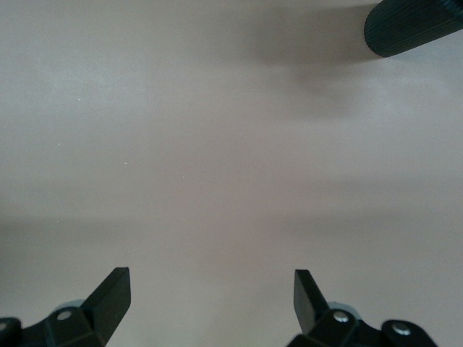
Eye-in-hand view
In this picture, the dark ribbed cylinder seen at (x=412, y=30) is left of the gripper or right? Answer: Right.
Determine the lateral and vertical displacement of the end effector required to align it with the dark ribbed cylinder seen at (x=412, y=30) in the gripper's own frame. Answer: The gripper should go 27.0 cm to the right and 23.8 cm up.
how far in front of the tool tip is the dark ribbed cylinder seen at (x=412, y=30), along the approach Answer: Looks like 25.9 cm.
